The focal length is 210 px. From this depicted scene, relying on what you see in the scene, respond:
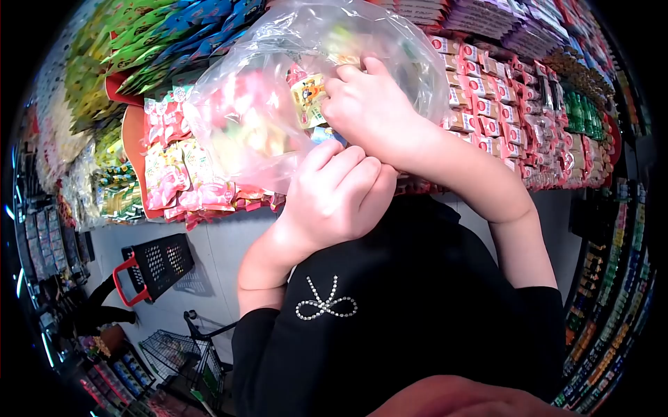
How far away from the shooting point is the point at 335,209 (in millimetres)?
142

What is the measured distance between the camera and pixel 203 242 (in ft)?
4.94

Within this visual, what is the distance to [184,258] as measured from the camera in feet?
4.64

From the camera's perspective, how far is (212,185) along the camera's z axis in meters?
0.29

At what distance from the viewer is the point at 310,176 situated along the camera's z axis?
0.498 feet

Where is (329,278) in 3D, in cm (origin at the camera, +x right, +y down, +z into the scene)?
(-0.7, 6.6, 21.4)

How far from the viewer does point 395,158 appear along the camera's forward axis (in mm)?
165

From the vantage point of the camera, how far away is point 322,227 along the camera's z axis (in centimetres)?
15.1

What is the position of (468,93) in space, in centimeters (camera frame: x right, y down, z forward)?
(20.8, -18.9, 24.5)

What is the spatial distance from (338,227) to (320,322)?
102 millimetres

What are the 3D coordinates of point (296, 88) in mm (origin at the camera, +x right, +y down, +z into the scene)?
(-52, -171, 252)

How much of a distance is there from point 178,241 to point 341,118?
1.82 metres

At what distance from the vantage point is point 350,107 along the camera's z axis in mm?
154

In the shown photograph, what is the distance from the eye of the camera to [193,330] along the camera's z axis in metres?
1.41
